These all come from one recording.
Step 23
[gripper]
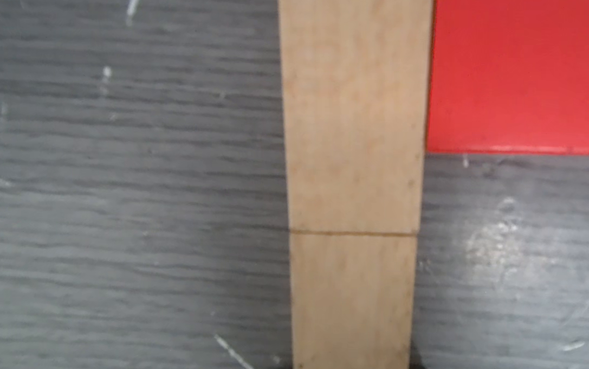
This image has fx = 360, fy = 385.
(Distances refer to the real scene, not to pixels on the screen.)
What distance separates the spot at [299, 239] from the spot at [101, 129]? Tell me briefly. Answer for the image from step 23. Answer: roughly 4.5 centimeters
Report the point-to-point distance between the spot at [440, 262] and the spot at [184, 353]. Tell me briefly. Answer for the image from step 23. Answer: Around 6.3 centimeters.
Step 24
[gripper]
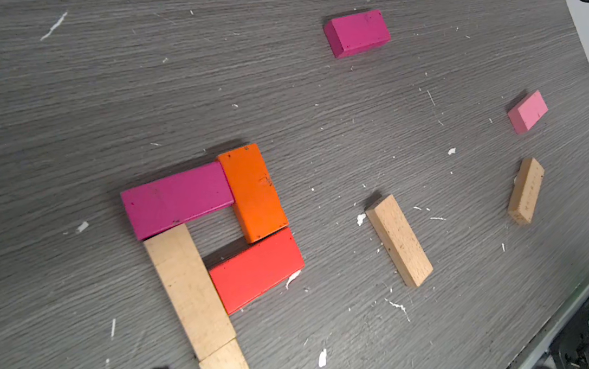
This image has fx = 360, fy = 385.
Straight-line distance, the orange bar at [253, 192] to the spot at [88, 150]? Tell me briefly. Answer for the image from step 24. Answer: Looks like 10.1 centimeters.
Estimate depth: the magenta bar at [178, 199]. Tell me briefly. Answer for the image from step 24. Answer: The depth is 23.8 centimeters.
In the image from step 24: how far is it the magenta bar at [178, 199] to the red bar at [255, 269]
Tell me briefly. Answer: The distance is about 6.5 centimeters.
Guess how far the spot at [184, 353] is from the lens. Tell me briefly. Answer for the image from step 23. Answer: That's 9.0 centimeters.
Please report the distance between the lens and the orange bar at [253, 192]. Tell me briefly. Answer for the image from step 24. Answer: Estimated at 25.7 centimeters.
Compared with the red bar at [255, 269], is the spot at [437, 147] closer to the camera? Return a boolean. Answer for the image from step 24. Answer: False
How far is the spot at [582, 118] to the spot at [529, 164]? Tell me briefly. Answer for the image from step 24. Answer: 18.7 centimeters or so.
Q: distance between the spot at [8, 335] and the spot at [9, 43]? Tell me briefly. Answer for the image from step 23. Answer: About 6.4 centimeters apart.
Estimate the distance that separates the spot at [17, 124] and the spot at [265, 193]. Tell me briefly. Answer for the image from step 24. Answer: About 14.4 centimeters, straight-line.
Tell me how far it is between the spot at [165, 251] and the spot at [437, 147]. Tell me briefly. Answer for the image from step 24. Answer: Around 26.6 centimeters, point to point.
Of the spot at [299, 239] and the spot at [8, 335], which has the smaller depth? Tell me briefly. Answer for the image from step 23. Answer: The spot at [299, 239] is nearer.
